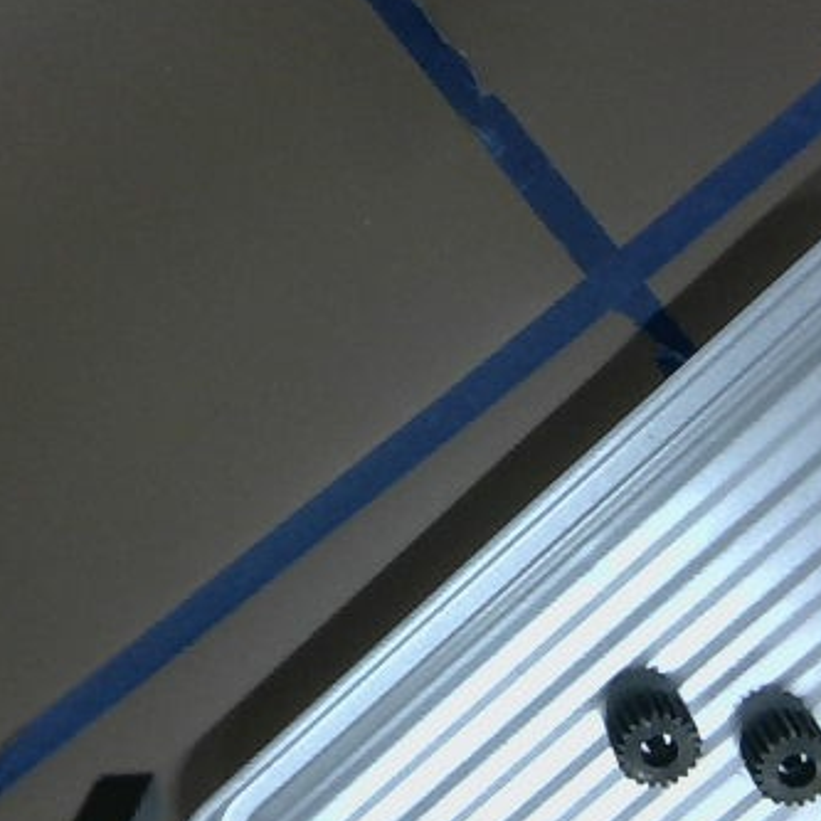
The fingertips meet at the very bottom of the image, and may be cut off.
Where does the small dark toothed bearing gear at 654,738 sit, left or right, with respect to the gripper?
right
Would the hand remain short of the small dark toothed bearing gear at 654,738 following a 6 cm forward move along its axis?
yes
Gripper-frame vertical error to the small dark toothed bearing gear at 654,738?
down: 4.6 cm
